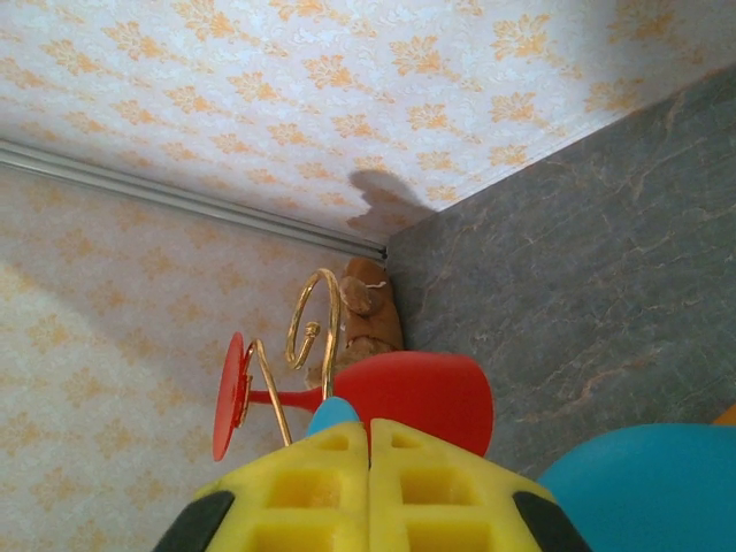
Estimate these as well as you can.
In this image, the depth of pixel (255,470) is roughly 6.9 centimeters.
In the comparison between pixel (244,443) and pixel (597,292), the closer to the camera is pixel (597,292).
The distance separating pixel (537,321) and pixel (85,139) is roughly 67.2 centimeters.
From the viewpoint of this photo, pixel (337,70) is 45.9 centimeters away.
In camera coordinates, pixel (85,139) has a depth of 65.1 centimeters.
